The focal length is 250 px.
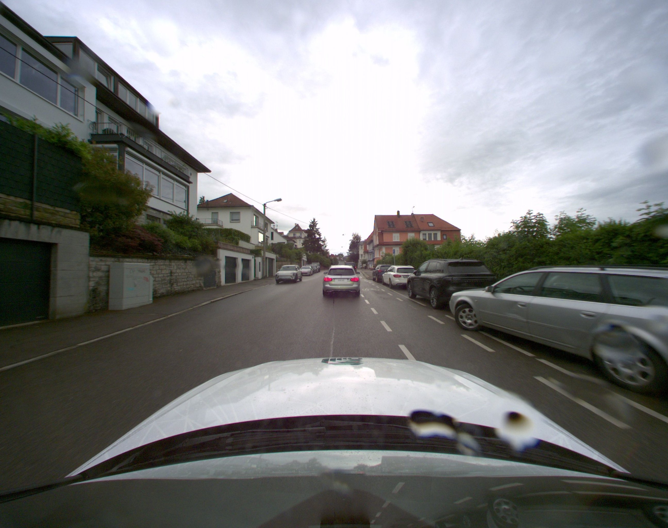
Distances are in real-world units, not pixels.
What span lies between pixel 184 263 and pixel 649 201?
17.5 m

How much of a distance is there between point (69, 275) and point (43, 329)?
2.15m

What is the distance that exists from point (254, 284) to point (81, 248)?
12.2 metres

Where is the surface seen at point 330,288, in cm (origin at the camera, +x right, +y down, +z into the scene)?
(-35, 111, 1086)

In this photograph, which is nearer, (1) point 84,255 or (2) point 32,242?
(2) point 32,242

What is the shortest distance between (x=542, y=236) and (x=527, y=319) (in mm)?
6984

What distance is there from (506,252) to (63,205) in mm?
15519

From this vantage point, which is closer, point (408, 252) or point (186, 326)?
point (186, 326)

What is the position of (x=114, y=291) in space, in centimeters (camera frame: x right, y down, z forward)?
(-796, 101, 885)

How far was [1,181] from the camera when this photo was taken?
6.32m

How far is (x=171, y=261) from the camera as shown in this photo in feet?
40.9

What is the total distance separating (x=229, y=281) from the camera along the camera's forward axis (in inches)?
772

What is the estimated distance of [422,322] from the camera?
6.45 meters

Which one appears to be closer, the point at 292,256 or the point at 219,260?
the point at 219,260

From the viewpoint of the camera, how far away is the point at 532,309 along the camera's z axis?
413cm

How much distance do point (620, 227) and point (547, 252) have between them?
7.35 feet

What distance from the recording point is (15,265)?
21.7ft

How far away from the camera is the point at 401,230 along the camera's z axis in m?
54.8

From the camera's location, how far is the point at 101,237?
32.4ft

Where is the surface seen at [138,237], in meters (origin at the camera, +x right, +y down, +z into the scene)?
(-8.27, -1.03, 10.32)

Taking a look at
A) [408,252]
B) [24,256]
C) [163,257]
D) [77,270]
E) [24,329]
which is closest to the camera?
[24,329]

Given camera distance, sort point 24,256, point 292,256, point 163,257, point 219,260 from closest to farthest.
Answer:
point 24,256
point 163,257
point 219,260
point 292,256

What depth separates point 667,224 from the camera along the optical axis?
539 cm
